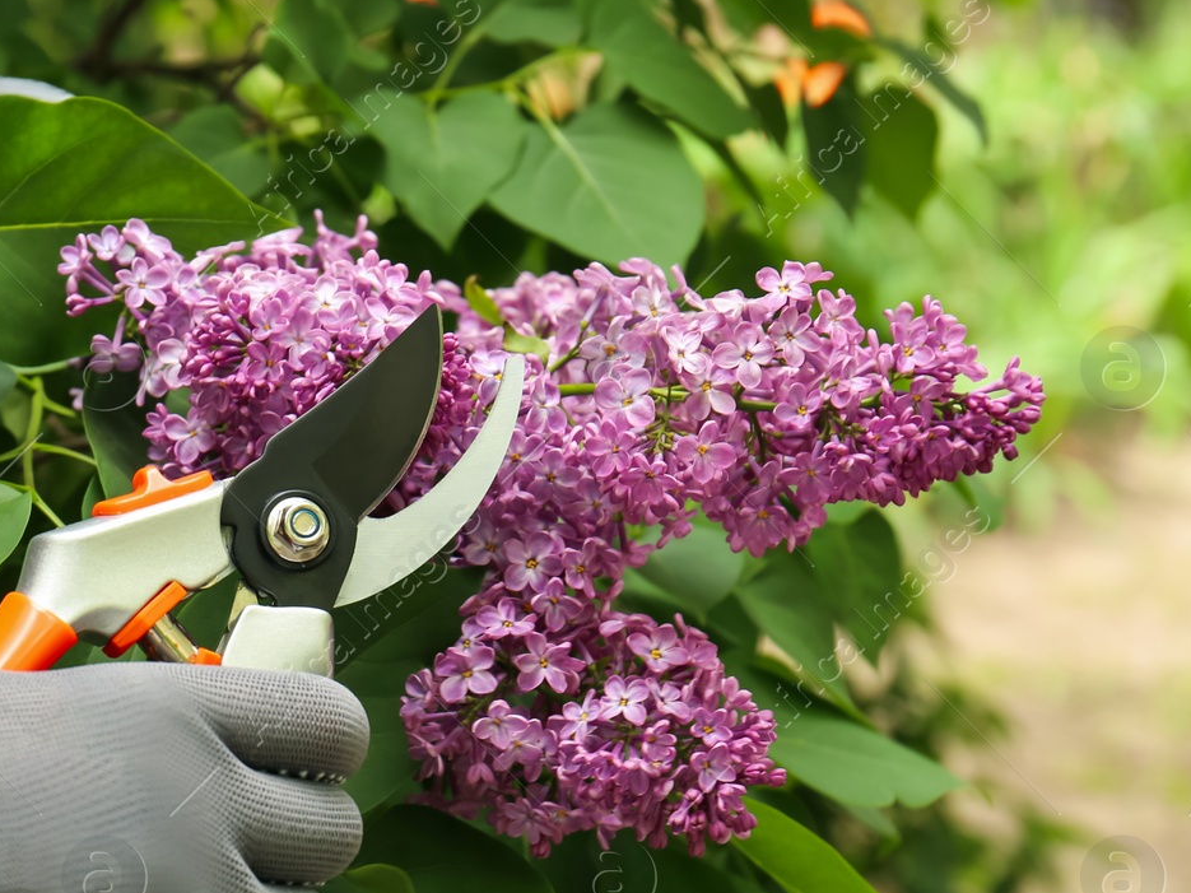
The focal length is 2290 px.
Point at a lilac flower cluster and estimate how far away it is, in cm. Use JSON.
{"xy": [568, 480], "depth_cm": 51.8}
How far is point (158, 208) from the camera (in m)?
0.548
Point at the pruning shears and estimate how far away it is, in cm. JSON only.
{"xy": [277, 568], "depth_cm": 50.9}
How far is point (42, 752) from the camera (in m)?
0.461
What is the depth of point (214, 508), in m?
0.505
